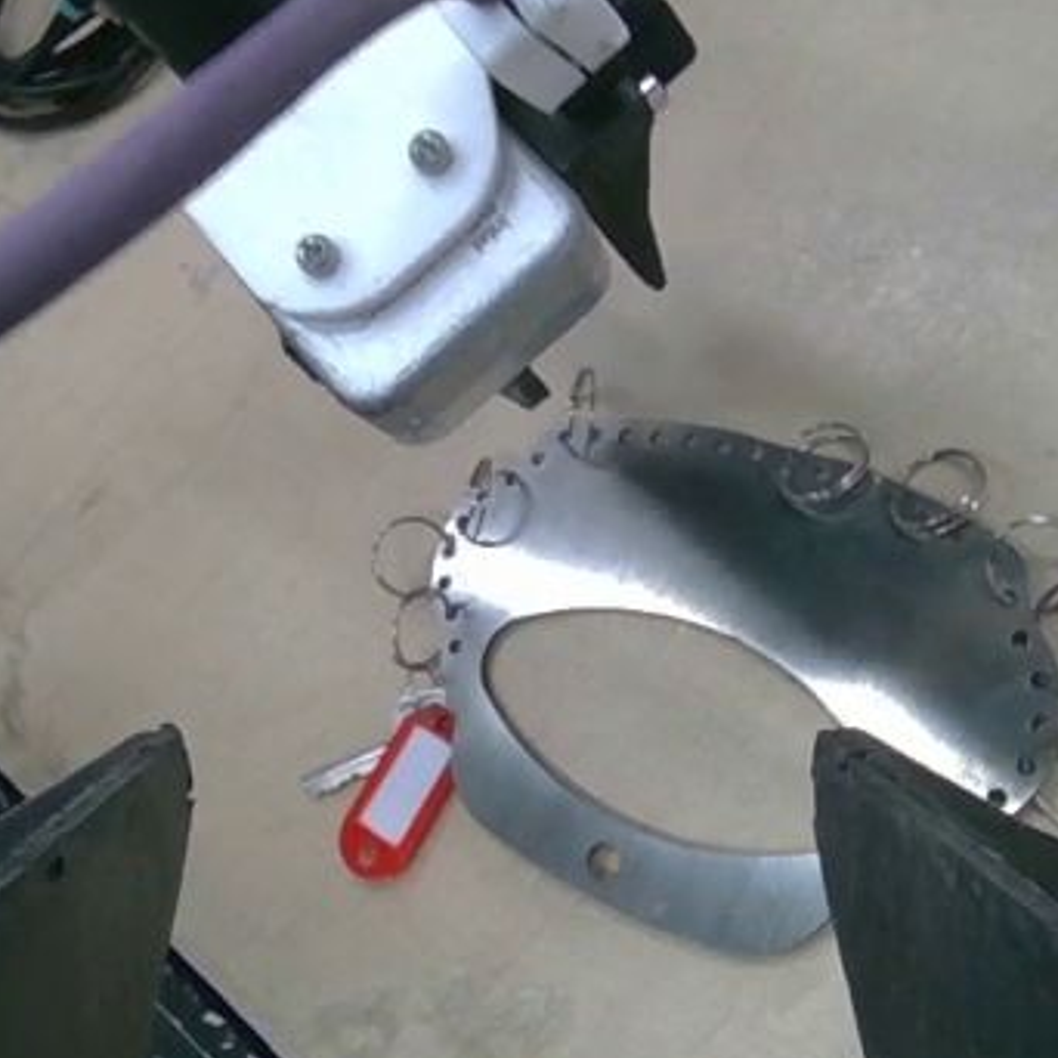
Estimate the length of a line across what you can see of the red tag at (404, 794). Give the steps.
Real span ≈ 4.9 cm
Edges: (358, 873), (451, 716)
Span in the image = √((451 − 358)² + (873 − 716)²) = 182 px
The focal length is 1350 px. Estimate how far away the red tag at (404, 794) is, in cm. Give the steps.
Depth = focal length × real span ÷ span in the image = 1350 × 4.9 ÷ 182 = 36.3 cm
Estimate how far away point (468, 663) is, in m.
0.363
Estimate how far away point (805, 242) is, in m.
0.356
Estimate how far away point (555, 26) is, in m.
0.160
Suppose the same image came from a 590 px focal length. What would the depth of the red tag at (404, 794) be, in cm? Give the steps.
Depth = focal length × real span ÷ span in the image = 590 × 4.9 ÷ 182 = 15.9 cm
